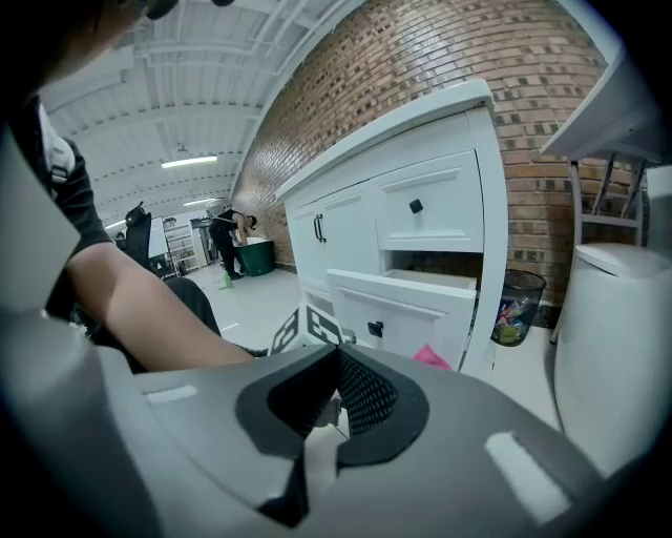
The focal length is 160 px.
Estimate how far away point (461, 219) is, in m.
0.296
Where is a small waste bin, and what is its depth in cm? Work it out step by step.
Location: (257, 254)
Endpoints: (242, 261), (273, 250)
Apparent size = √((273 − 242)² + (261 − 250)²) = 33 px
Physical size ≈ 51.1 cm
Distance = focal length × physical size / apparent size = 160 × 51.1 / 33 = 247.8 cm
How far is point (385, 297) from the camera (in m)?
0.260
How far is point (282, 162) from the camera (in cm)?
160.9
